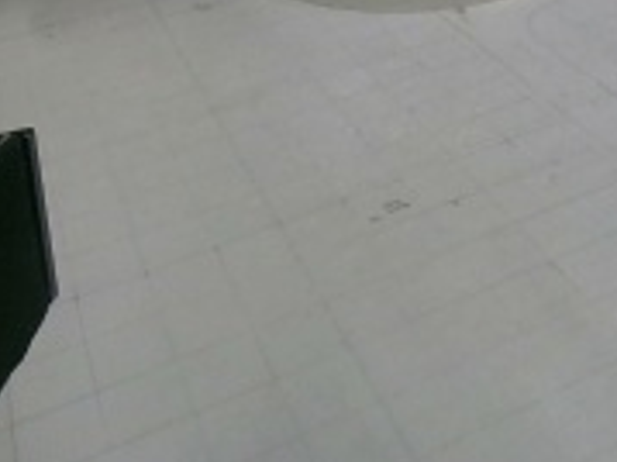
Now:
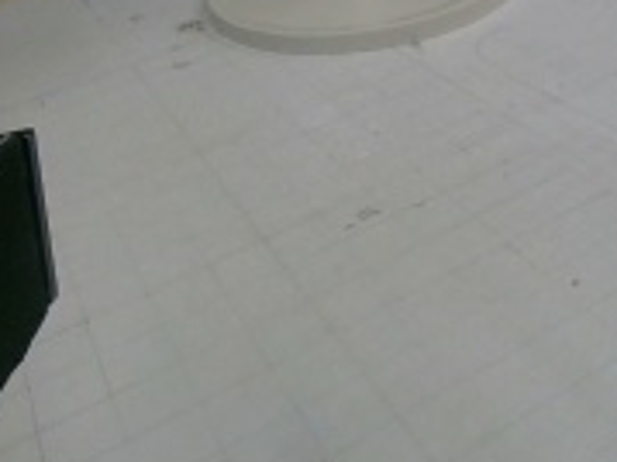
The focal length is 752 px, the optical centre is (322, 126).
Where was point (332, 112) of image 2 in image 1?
[364, 79]
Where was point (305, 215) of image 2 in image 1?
[325, 199]
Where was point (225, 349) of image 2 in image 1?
[227, 351]
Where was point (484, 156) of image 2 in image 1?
[529, 152]
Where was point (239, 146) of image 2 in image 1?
[259, 109]
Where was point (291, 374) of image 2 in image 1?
[297, 389]
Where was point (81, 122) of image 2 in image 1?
[90, 61]
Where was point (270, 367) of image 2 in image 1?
[275, 378]
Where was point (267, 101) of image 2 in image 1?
[293, 59]
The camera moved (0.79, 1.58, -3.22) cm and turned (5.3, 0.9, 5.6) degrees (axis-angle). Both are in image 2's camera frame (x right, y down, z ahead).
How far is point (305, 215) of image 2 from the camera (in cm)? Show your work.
In image 1: (325, 199)
Lens distortion: small
With the camera's turn undone = (325, 199) rotated by (-5.3, -0.9, -5.6) degrees = (324, 270)
Disparity in y = 270 − 215 = 55 px
Pixels from centre = 270 − 126 = 144 px
Depth = (focal length × move down − pixels from centre × move ahead) / disparity = (752 × 1.58 − 144 × (-3.22)) / 55 = (1188.16 − (-463.68)) / 55 = 1651.84 / 55 = 30.0 cm
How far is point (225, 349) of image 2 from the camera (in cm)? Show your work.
In image 1: (227, 351)
Lens distortion: small
With the camera's turn undone = (227, 351) rotated by (-5.3, -0.9, -5.6) degrees = (238, 439)
Disparity in y = 439 − 349 = 90 px
Pixels from centre = 439 − 126 = 313 px
Depth = (focal length × move down − pixels from centre × move ahead) / disparity = (752 × 1.58 − 313 × (-3.22)) / 90 = (1188.16 − (-1007.86)) / 90 = 2196.02 / 90 = 24.4 cm
